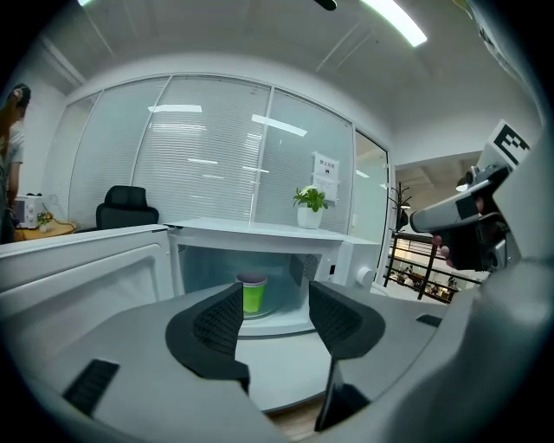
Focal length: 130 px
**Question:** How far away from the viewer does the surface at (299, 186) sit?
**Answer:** In camera coordinates, the surface at (299, 186) has a depth of 1221 mm.

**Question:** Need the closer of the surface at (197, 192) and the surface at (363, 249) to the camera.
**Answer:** Between the surface at (197, 192) and the surface at (363, 249), the one that comes first in depth is the surface at (363, 249).

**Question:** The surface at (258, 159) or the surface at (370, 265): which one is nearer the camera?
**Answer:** Of the surface at (258, 159) and the surface at (370, 265), the camera is closer to the surface at (370, 265).

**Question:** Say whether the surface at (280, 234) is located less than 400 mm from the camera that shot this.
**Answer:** Yes.

